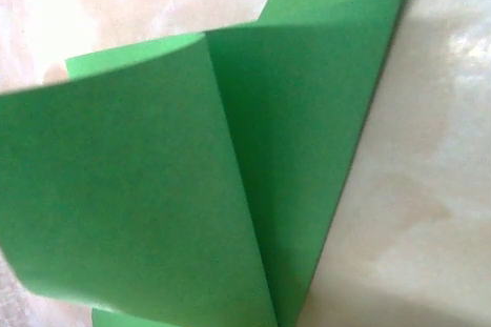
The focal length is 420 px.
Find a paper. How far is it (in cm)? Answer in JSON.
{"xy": [120, 205], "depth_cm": 5.7}
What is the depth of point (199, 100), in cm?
5.4
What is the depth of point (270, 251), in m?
0.07
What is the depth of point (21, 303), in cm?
27.1
